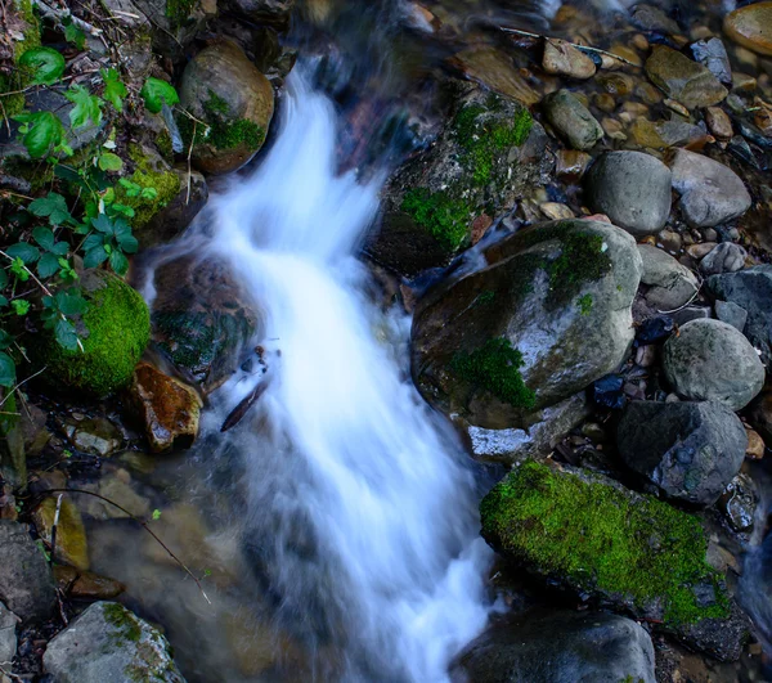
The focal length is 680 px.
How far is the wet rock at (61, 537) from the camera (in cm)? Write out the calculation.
Edge pixels: (55, 494), (80, 570)
True size ≈ 40.1 cm
Size in pixels = √((80 − 55)² + (570 − 494)²) = 80 px
Depth = focal length × true size / size in pixels = 680 × 40.1 / 80 = 340.9 cm
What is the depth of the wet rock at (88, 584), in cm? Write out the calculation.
Edge pixels: (52, 573), (123, 590)
True size ≈ 36.0 cm
Size in pixels = √((123 − 52)² + (590 − 573)²) = 73 px
Depth = focal length × true size / size in pixels = 680 × 36.0 / 73 = 335.3 cm
